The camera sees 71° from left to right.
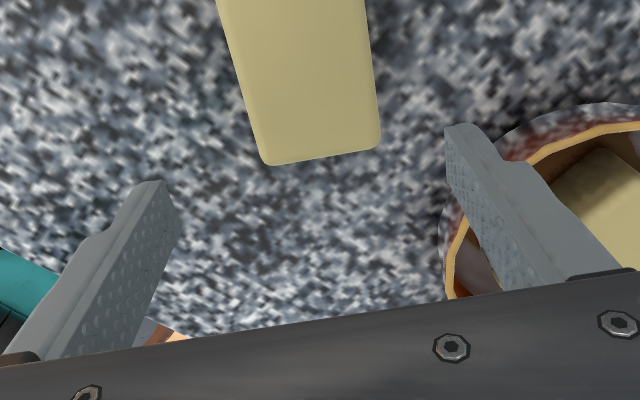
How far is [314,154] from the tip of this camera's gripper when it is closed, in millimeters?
46

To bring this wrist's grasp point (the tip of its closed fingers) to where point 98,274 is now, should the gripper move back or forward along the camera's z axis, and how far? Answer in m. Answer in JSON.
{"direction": "back", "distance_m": 0.042}

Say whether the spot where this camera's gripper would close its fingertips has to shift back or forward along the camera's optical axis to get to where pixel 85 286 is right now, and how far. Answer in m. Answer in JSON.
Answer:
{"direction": "back", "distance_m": 0.046}

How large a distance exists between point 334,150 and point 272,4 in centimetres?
6.4

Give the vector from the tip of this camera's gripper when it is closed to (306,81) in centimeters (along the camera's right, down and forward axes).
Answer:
(0.0, -4.0, 2.7)

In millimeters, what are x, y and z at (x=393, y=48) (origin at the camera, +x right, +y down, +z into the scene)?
(35, -71, 212)

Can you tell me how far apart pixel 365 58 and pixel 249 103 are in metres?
0.050

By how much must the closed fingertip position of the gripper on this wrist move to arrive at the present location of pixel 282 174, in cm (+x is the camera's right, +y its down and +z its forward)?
(-1.6, -0.7, 9.4)

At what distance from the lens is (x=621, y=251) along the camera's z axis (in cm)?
22.2

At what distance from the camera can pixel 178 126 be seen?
231mm

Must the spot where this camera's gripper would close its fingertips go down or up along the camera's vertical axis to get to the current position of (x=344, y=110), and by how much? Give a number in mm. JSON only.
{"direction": "up", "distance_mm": 30}

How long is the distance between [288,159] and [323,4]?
6.5 cm

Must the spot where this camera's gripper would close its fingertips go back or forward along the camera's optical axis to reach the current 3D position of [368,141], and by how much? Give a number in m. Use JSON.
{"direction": "forward", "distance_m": 0.041}

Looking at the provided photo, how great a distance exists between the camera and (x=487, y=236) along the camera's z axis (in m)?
0.112

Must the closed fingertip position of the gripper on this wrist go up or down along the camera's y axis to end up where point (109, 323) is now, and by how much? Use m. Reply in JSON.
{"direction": "down", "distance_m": 0.037}

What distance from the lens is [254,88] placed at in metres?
0.181

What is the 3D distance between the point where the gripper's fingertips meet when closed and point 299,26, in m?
0.060

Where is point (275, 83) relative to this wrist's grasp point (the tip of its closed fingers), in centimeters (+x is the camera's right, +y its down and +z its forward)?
(-1.3, -3.9, 2.7)

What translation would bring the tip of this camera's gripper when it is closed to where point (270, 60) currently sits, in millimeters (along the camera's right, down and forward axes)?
(-14, -47, 22)

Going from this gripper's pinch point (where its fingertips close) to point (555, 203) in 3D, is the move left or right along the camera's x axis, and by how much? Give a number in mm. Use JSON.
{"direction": "right", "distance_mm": 57}
